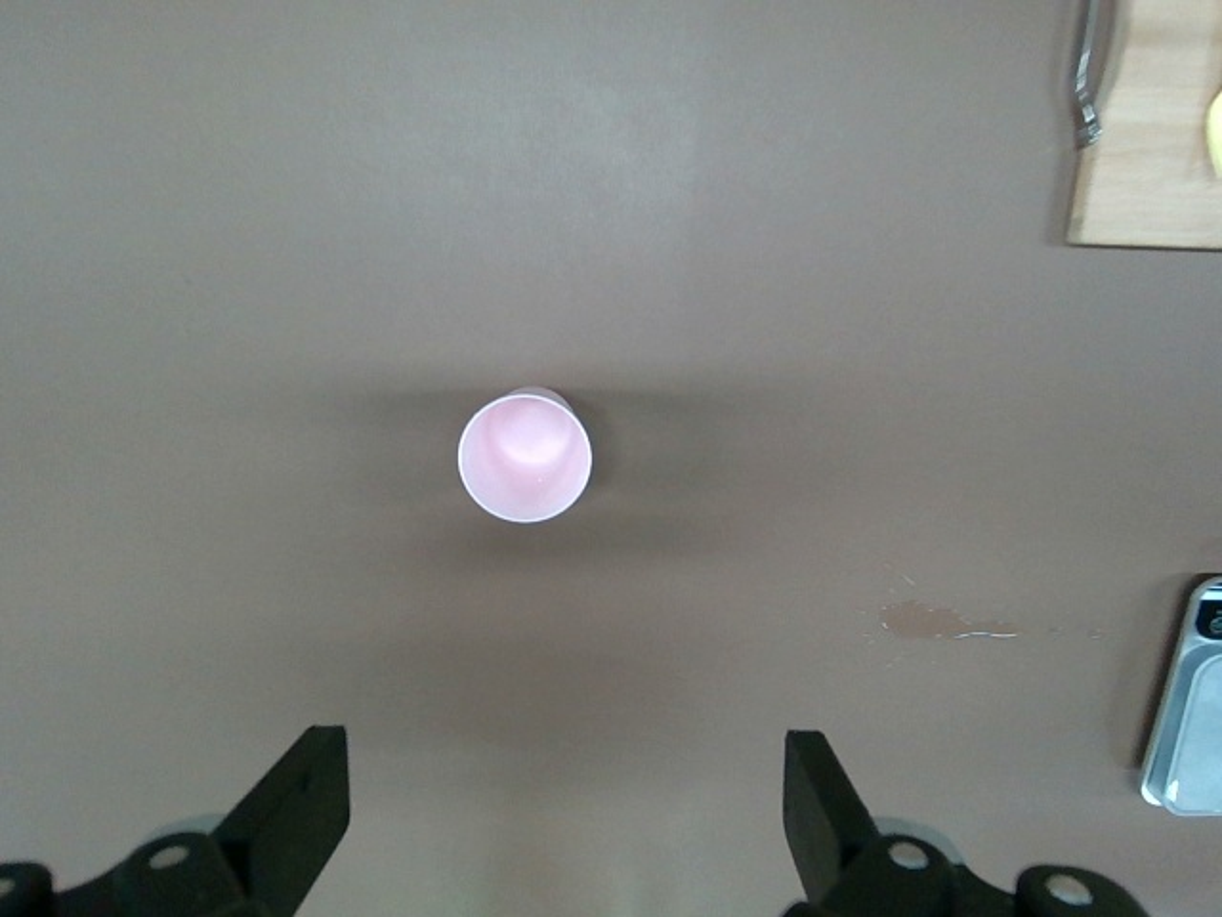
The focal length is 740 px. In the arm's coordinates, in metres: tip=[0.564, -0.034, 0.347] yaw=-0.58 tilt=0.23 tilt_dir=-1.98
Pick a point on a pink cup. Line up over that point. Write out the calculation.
Pink cup: pixel (524, 447)
Where the gripper would land: (579, 399)
Offset right in the image ≈ -0.037 m
Offset up in the image ≈ -0.030 m
Image right, in the arm's axes = (cos(yaw), sin(yaw)) = (cos(-0.58), sin(-0.58)) = (0.836, -0.548)
Image up, in the arm's axes = (-sin(yaw), cos(yaw)) = (0.548, 0.836)
Move = offset right * image right + offset up * image up = -0.037 * (0.836, -0.548) + (-0.030) * (0.548, 0.836) = (-0.047, -0.005) m
Target = tip + move = (0.564, -0.034) + (-0.047, -0.005) = (0.517, -0.039) m
Distance to move = sqrt((-0.047)^2 + (-0.005)^2) = 0.047 m
Already lined up (within 0.02 m)? 0.047 >= 0.02, so no
